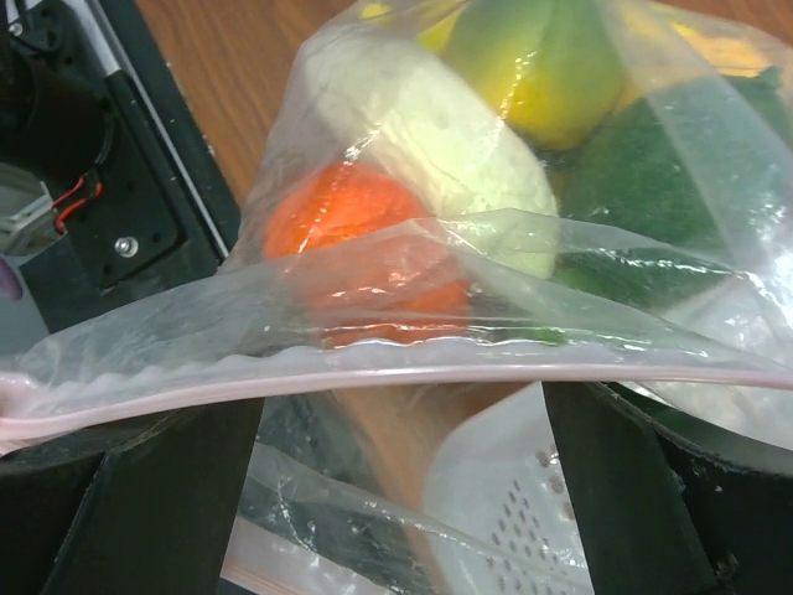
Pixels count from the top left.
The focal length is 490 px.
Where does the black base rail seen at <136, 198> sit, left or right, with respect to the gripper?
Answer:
Left, I think.
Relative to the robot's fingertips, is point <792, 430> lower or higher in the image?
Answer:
Point <792, 430> is lower in the image.
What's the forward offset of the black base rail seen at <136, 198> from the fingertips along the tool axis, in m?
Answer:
0.173 meters along the approach axis.
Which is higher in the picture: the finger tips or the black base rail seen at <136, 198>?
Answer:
In the picture, the black base rail seen at <136, 198> appears higher than the finger tips.
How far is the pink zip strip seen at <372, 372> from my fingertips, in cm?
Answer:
About 4.9 centimeters.
